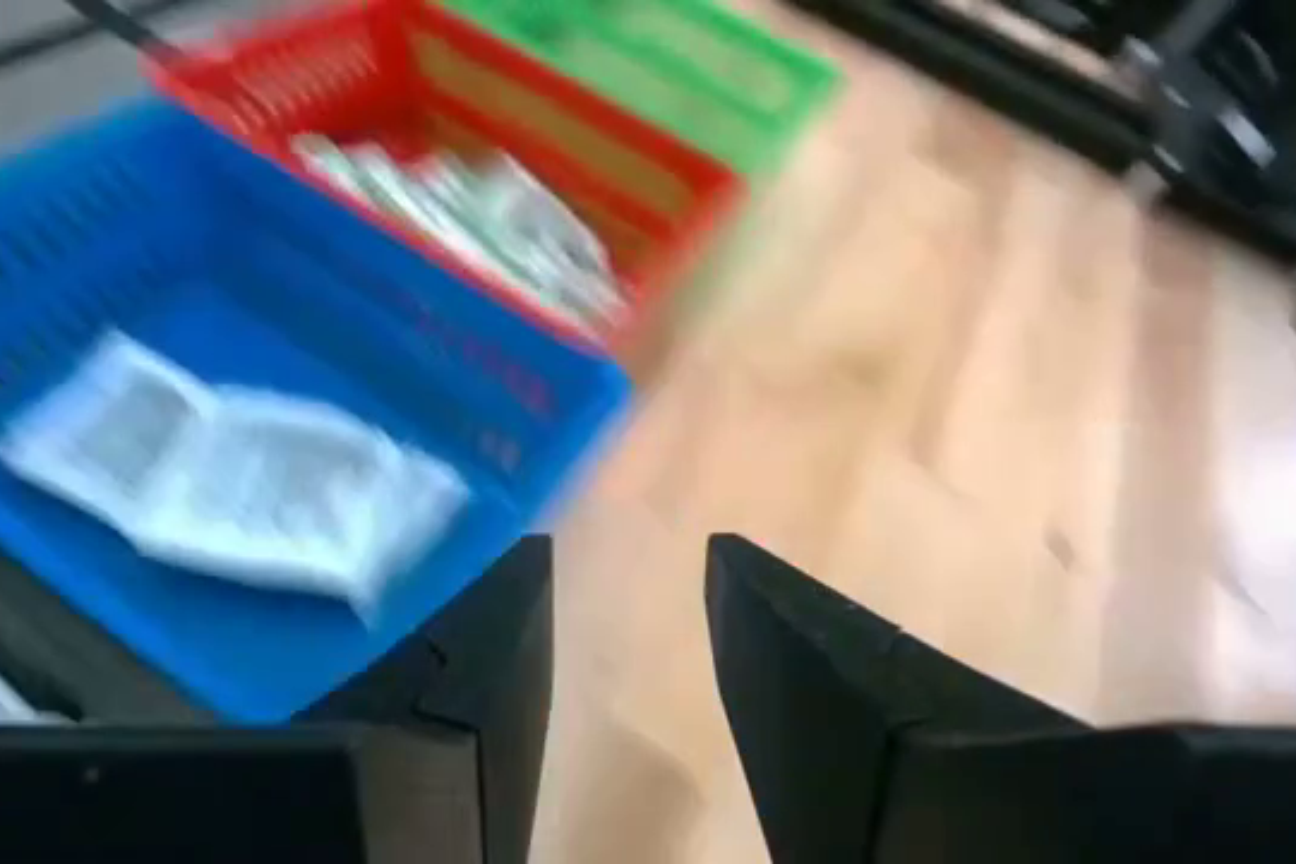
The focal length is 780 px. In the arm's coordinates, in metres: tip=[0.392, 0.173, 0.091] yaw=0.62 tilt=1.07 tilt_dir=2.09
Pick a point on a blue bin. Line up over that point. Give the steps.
Blue bin: at (135, 229)
Where the gripper would land: (530, 788)
Error right in the image ~ -0.122 m
Error up in the image ~ 0.128 m
Image right, in the arm's axes = (cos(yaw), sin(yaw)) = (cos(0.62), sin(0.62)) = (0.814, 0.581)
Image up, in the arm's axes = (-sin(yaw), cos(yaw)) = (-0.581, 0.814)
Move = error right * image right + error up * image up = -0.122 * (0.814, 0.581) + 0.128 * (-0.581, 0.814) = (-0.174, 0.033) m
New position = tip + move = (0.392, 0.173) + (-0.174, 0.033) = (0.218, 0.206) m
Distance to move = sqrt((-0.174)**2 + 0.033**2) = 0.177 m
Lined up already (within 0.02 m)? 0.177 >= 0.02, so no
